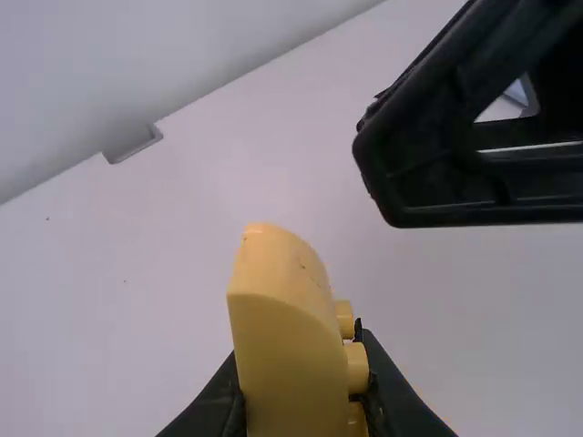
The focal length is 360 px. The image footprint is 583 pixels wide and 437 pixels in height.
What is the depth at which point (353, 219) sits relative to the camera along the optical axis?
328 millimetres

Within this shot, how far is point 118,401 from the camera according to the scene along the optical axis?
25.6cm

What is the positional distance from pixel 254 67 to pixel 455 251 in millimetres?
362

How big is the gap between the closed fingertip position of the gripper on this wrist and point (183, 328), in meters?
0.215

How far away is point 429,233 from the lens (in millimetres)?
316

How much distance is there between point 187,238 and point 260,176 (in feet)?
0.315

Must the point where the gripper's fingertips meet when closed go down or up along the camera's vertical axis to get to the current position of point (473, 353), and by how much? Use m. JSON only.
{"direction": "down", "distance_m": 0.062}

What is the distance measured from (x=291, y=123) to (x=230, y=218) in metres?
0.140

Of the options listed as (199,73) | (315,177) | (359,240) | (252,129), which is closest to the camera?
(359,240)

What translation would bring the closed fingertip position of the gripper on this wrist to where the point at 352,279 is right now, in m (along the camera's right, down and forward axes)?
(0.044, 0.014, 0.201)

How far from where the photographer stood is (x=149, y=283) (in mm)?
306

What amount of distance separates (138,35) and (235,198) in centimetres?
20.8

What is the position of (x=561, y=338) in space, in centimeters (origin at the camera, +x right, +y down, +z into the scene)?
(19.5, 8.6, 26.1)

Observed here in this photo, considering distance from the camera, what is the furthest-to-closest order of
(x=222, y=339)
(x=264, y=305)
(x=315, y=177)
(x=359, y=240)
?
(x=315, y=177) > (x=359, y=240) > (x=222, y=339) > (x=264, y=305)

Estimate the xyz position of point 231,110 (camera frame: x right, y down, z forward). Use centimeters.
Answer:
(-8.1, -13.3, 42.3)

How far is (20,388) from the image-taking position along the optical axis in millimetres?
265

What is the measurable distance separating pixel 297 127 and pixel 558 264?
0.921 feet

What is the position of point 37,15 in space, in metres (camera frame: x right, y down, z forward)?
(-0.233, -0.183, 0.314)

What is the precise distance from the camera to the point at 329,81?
441mm

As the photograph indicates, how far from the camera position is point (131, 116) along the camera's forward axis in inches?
16.64

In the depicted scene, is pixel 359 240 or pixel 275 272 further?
pixel 359 240

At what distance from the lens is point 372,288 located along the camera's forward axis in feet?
0.955

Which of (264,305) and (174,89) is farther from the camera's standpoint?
(174,89)

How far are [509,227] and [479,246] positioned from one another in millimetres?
37

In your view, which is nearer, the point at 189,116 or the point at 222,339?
the point at 222,339

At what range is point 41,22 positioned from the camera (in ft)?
1.044

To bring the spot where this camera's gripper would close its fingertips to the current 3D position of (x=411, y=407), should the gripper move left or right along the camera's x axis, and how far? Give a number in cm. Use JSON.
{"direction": "right", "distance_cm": 1.8}
